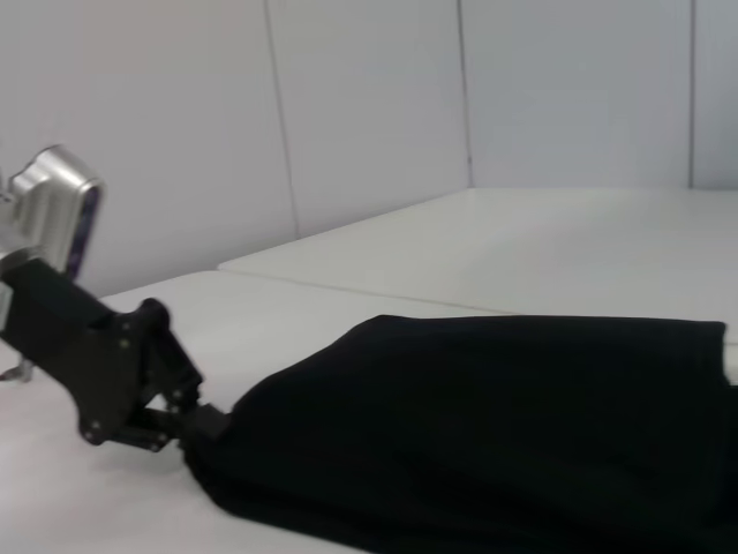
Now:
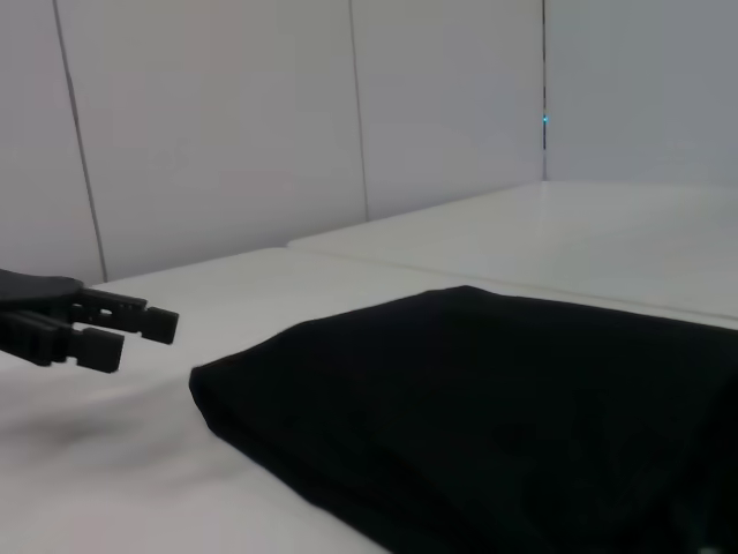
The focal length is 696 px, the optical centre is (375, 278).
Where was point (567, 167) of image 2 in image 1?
[492, 174]
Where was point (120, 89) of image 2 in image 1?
[37, 122]
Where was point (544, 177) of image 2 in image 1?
[471, 184]
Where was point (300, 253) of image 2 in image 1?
[228, 274]
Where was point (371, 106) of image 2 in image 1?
[295, 125]
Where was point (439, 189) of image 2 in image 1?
[369, 201]
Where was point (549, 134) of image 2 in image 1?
[473, 142]
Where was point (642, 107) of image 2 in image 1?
[556, 115]
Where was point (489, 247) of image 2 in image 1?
[409, 261]
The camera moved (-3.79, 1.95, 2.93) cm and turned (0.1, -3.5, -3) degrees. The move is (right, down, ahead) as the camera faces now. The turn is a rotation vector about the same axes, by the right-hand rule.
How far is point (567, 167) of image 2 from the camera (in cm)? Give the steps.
Match in image 1: (492, 174)
Lens distortion: small
Corrected for the turn = (492, 174) rotated by (-0.1, 3.5, 3) degrees = (542, 181)
Shift in x = 542 - 567 = -25 px
Pixels from centre = 542 - 375 = 167 px
Depth = (focal length × move right - pixels from centre × move ahead) / shift = (696 × (-3.79) - 167 × 2.93) / (-25) = (-2637.84 - 489.31) / (-25) = -3127.15 / (-25) = 125.1 cm
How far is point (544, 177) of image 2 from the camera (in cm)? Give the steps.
Match in image 1: (471, 184)
Lens distortion: small
Corrected for the turn = (471, 184) rotated by (-0.1, 3.5, 3) degrees = (520, 191)
Shift in x = 520 - 544 = -24 px
Pixels from centre = 520 - 375 = 145 px
Depth = (focal length × move right - pixels from centre × move ahead) / shift = (696 × (-3.79) - 145 × 2.93) / (-24) = (-2637.84 - 424.85) / (-24) = -3062.69 / (-24) = 127.6 cm
